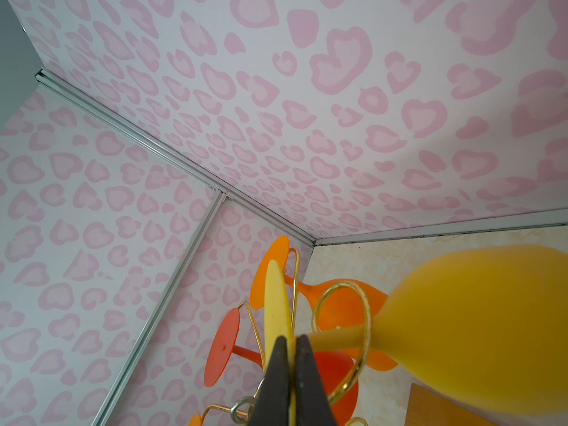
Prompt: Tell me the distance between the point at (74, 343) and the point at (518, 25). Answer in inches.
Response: Close to 39.5 inches.

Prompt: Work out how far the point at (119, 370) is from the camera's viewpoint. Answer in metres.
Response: About 0.670 metres.

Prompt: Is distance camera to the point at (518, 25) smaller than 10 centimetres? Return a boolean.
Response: False

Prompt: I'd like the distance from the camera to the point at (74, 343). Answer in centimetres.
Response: Estimated at 64.1 centimetres.

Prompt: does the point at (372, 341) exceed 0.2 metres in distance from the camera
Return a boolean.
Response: False

